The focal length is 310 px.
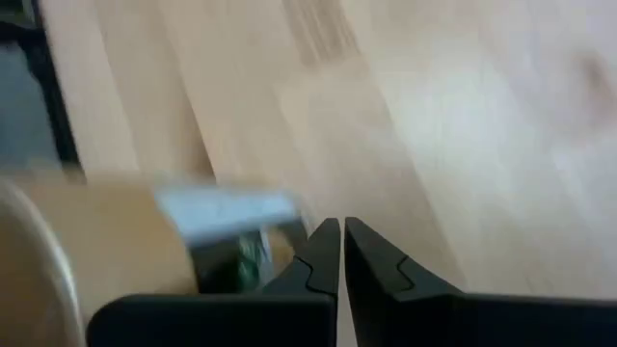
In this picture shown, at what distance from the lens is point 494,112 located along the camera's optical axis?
0.410 ft

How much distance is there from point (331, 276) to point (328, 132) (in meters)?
0.093

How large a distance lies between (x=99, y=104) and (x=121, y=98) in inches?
0.76

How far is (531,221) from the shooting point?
119 mm

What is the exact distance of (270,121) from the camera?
0.158m

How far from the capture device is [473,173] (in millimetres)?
126

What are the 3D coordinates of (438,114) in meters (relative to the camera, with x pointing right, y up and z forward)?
(0.054, 0.026, 0.132)

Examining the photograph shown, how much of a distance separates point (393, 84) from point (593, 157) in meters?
0.079

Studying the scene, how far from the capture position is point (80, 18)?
210 millimetres

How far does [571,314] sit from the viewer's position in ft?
0.114

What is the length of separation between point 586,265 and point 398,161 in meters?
0.077

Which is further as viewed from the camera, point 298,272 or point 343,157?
point 343,157

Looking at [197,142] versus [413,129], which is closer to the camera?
[413,129]

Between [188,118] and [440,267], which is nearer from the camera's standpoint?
[440,267]

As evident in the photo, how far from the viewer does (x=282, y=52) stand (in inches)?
6.22

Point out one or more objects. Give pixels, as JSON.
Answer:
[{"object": "jar", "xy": [145, 241]}]

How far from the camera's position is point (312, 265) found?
0.225ft

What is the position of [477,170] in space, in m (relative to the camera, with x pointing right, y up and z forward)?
(0.068, 0.002, 0.126)
